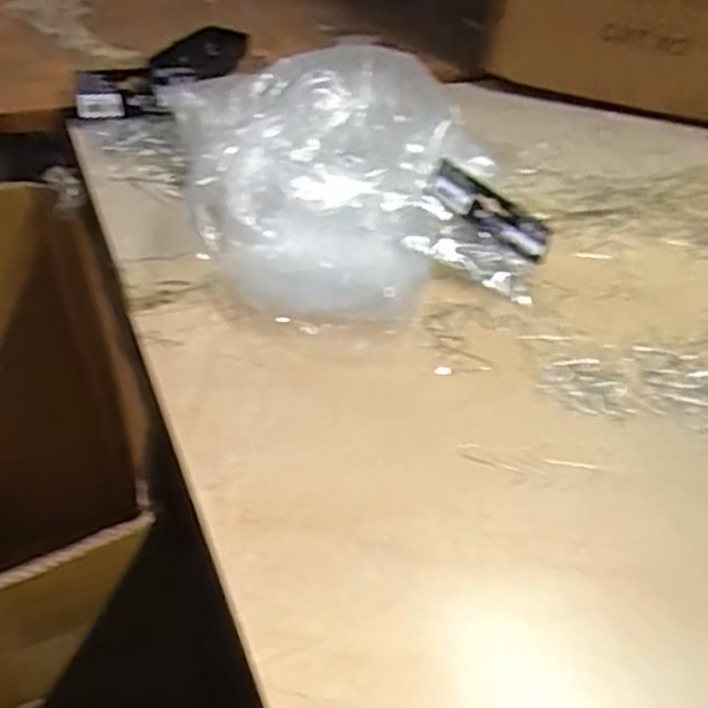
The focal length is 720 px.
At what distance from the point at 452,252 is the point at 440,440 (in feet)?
0.48

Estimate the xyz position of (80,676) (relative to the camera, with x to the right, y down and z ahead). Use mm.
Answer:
(-202, 238, 536)

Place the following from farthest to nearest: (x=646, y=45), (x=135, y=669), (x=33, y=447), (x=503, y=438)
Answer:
(x=33, y=447) → (x=646, y=45) → (x=135, y=669) → (x=503, y=438)

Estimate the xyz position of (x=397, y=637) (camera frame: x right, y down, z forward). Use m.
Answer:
(0.019, 0.121, 0.310)

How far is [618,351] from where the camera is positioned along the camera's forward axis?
1.510ft

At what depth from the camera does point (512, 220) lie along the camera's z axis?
53.2 cm

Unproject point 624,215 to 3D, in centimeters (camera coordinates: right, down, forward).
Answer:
(21.9, -11.2, 58.6)

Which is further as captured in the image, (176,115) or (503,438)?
(176,115)

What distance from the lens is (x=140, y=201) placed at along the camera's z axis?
531 mm

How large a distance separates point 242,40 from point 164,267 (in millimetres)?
313

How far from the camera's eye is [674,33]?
651mm

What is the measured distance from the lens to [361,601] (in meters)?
0.32

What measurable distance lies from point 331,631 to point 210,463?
10.7 centimetres

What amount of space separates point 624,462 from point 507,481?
68 mm

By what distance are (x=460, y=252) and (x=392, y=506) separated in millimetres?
199

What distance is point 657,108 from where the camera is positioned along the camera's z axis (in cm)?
70.5

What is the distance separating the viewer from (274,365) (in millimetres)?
426

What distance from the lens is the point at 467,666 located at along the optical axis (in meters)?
0.30

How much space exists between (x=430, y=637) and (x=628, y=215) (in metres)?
0.41

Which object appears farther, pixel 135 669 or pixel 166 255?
pixel 135 669

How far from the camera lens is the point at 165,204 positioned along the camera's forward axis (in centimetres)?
52.7

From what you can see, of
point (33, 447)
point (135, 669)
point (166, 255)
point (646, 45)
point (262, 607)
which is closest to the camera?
point (262, 607)
